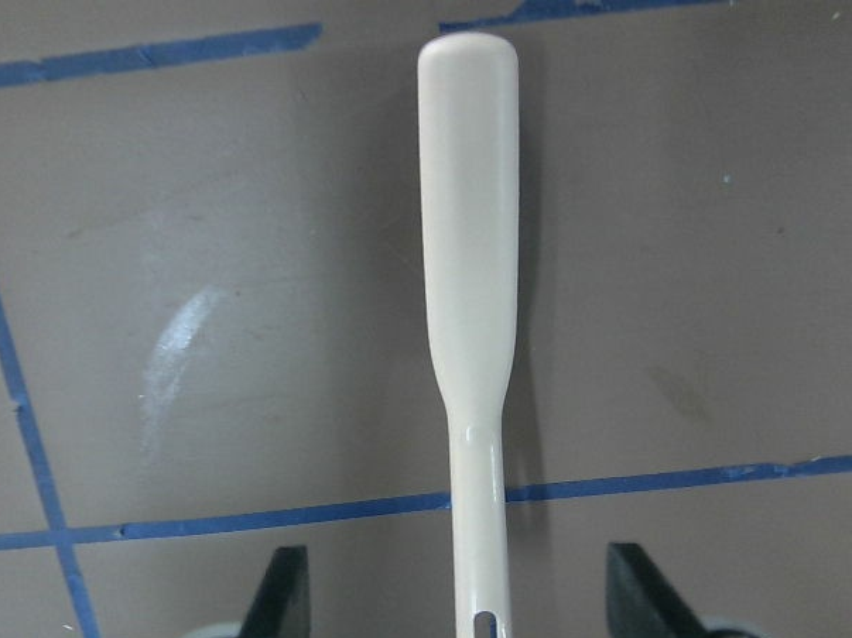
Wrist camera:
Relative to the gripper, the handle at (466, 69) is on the right.
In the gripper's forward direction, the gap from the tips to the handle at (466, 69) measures eleven centimetres.
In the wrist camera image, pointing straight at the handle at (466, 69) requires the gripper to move up.
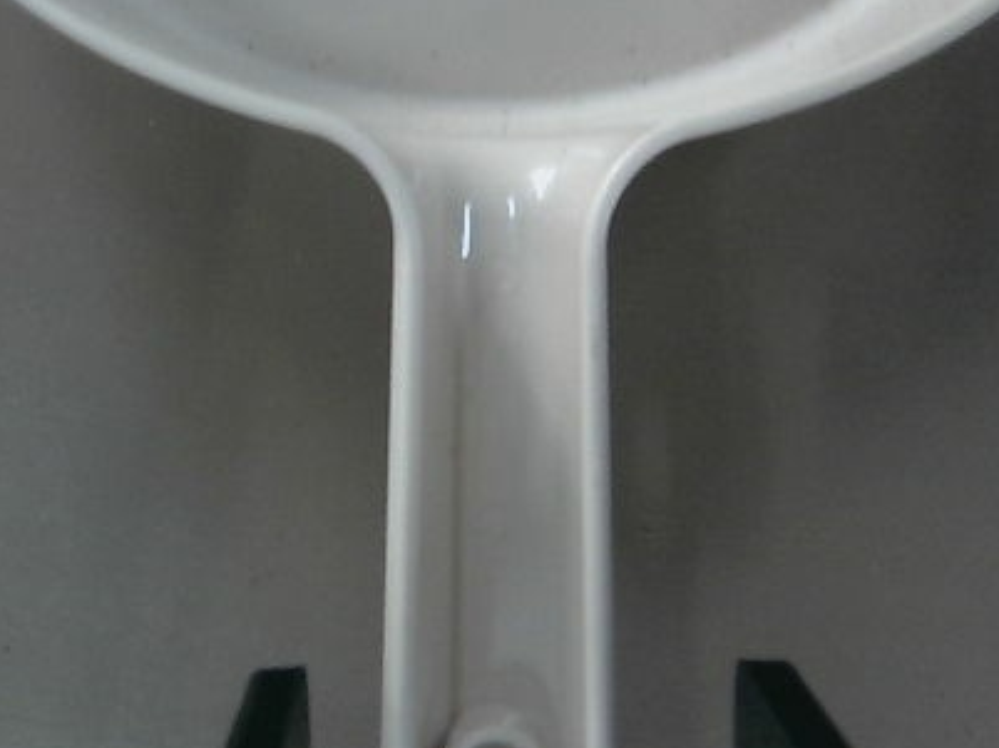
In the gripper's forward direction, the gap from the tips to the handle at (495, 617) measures one centimetre.
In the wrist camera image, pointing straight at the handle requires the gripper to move up.
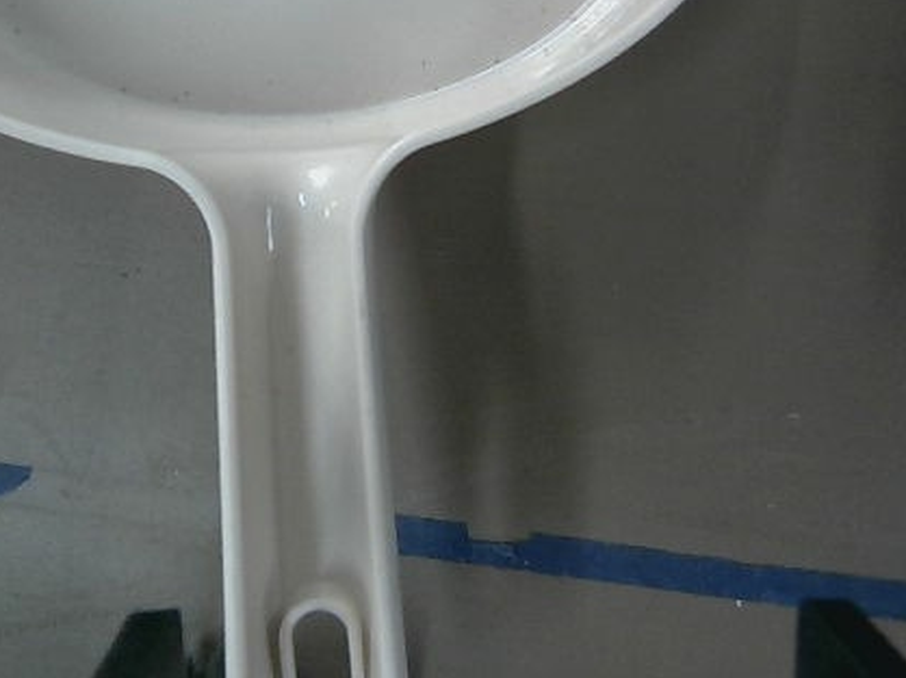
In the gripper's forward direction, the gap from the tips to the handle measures two centimetres.
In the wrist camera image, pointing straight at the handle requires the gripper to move up.
